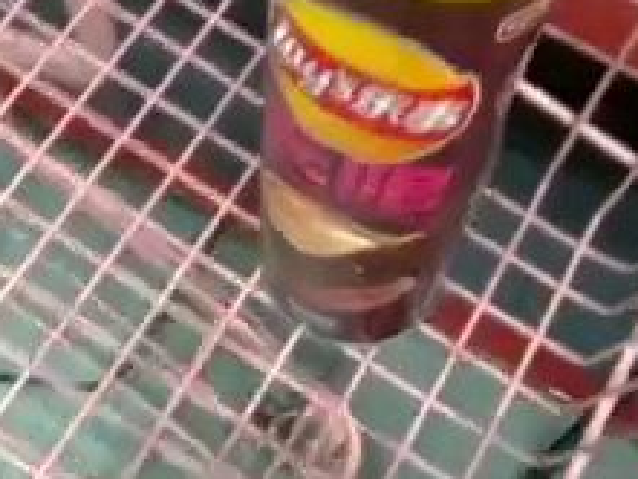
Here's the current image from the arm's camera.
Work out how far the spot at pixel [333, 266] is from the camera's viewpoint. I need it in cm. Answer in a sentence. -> From the look of it, the spot at pixel [333, 266] is 26.9 cm from the camera.
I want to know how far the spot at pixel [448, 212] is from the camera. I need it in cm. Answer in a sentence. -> The z-distance from the camera to the spot at pixel [448, 212] is 24.8 cm.
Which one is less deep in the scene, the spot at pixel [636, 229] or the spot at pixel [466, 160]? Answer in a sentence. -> From the camera's viewpoint, the closer of the spot at pixel [636, 229] and the spot at pixel [466, 160] is the spot at pixel [466, 160].
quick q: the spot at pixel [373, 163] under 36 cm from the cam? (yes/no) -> Yes
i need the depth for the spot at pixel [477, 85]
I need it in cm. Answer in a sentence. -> The estimated depth of the spot at pixel [477, 85] from the camera is 19.1 cm.
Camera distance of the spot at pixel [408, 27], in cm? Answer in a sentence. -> The spot at pixel [408, 27] appears at a camera distance of 17.1 cm.
